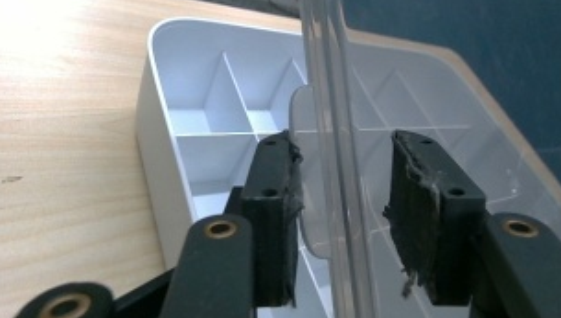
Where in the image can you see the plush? not in this picture
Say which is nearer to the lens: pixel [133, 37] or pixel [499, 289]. pixel [499, 289]
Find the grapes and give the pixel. not in frame
